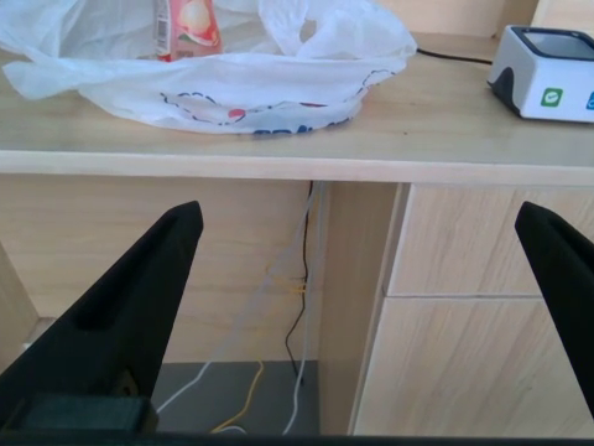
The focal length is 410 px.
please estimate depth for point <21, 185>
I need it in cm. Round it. Point <21, 185> sits about 87 centimeters away.
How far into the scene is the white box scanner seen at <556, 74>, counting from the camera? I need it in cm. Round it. Maybe 36 centimeters.
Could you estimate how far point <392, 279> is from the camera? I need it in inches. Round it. 15 inches, roughly.
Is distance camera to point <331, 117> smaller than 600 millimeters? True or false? true
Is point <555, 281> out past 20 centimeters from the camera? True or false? false
